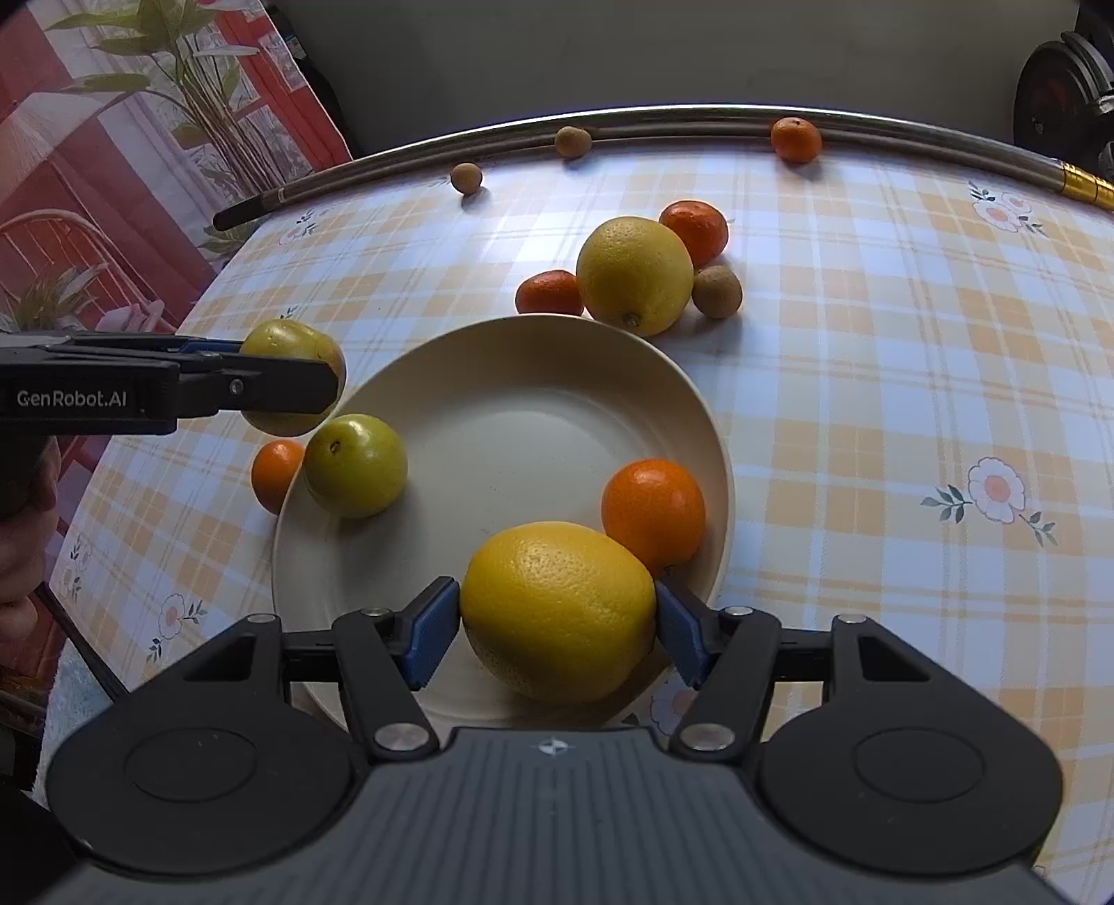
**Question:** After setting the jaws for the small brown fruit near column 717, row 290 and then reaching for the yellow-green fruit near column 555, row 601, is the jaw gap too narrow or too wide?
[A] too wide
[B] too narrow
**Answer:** B

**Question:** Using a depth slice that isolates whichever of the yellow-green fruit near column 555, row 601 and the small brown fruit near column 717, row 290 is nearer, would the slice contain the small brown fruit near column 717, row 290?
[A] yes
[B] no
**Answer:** B

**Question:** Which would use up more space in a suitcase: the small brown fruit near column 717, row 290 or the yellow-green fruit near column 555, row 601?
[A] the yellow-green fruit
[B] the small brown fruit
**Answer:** A

